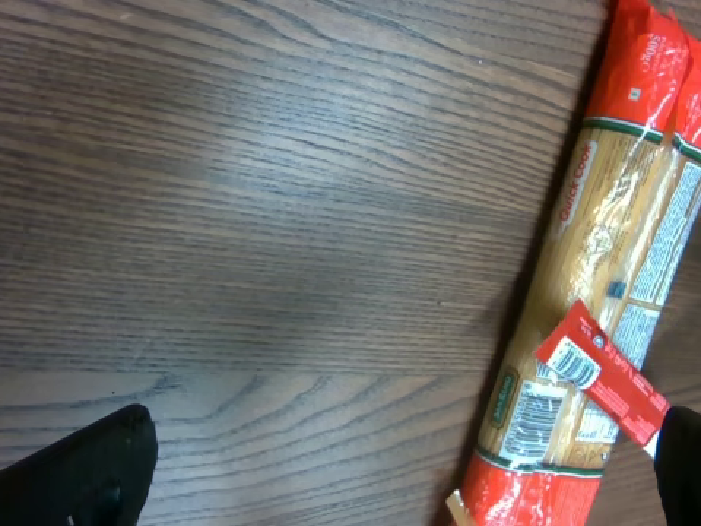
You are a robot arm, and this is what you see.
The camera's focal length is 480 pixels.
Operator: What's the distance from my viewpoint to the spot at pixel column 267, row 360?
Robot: 22.1 centimeters.
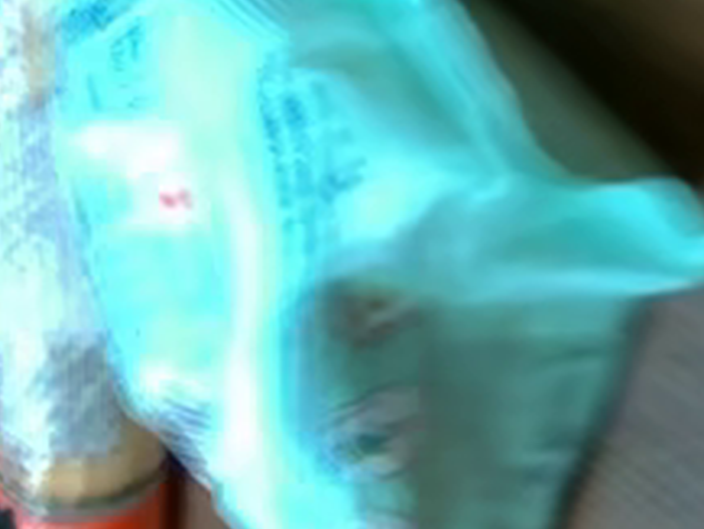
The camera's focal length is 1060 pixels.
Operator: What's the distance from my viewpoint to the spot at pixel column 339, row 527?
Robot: 11.7 centimeters.
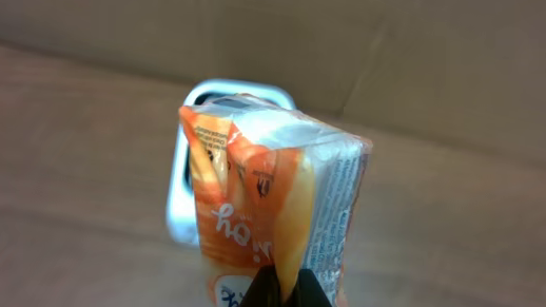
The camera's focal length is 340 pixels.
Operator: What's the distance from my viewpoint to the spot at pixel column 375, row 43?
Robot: 27.5 centimeters.
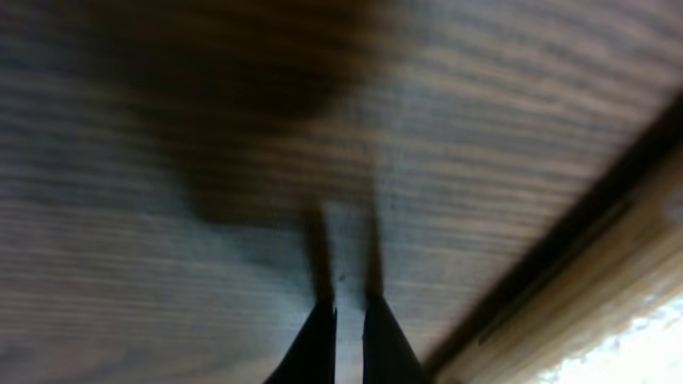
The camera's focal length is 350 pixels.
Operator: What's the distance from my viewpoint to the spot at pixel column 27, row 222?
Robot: 6.9 centimeters.
